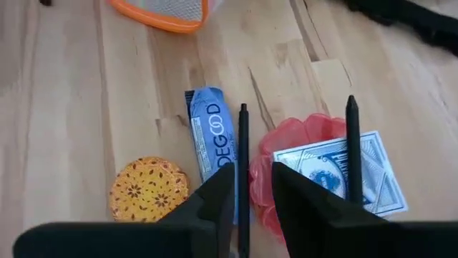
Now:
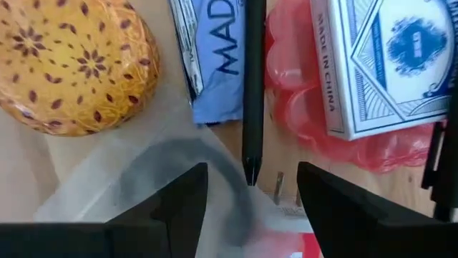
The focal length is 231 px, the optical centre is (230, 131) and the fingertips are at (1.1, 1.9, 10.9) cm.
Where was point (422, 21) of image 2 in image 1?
[324, 171]
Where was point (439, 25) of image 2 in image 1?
[334, 173]
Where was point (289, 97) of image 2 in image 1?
[265, 209]
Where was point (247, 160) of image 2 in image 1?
[242, 249]
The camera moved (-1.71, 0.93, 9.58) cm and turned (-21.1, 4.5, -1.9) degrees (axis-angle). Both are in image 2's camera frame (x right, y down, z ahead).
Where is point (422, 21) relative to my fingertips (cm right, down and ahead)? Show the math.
Same point in image 1: (324, 171)
Lens distortion: small
Corrected for the turn = (324, 171) rotated by (21.1, -4.5, 1.9) degrees = (304, 88)
Shift in x = 304 - 422 = -118 px
Pixels from centre = 304 - 230 = 74 px
Depth = (focal length * move right - pixels from centre * move ahead) / shift = (231 * (-1.71) - 74 * 9.58) / (-118) = (-395.01 - 708.92) / (-118) = -1103.93 / (-118) = 9.4 cm
Right of the camera = (x - centre x) * depth / focal length = (422 - 230) * 9.4 / 231 = 7.8 cm
Down from the camera = (y - centre y) * depth / focal length = (21 - 131) * 9.4 / 231 = -4.5 cm
Offset = (right, down, depth) - fingertips = (7.8, -4.5, 9.4) - (1.1, 1.9, 10.9) = (6.7, -6.4, -1.5) cm
Between the fingers? no
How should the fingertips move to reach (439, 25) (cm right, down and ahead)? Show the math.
Same point in image 1: (334, 173)
Lens distortion: small
Corrected for the turn = (334, 173) rotated by (21.1, -4.5, 1.9) degrees = (313, 90)
Shift in x = 313 - 439 = -126 px
Pixels from centre = 313 - 230 = 83 px
Depth = (focal length * move right - pixels from centre * move ahead) / shift = (231 * (-1.71) - 83 * 9.58) / (-126) = (-395.01 - 795.14) / (-126) = -1190.15 / (-126) = 9.4 cm
Right of the camera = (x - centre x) * depth / focal length = (439 - 230) * 9.4 / 231 = 8.5 cm
Down from the camera = (y - centre y) * depth / focal length = (25 - 131) * 9.4 / 231 = -4.3 cm
Offset = (right, down, depth) - fingertips = (8.5, -4.3, 9.4) - (1.1, 1.9, 10.9) = (7.4, -6.2, -1.5) cm
Between the fingers? no
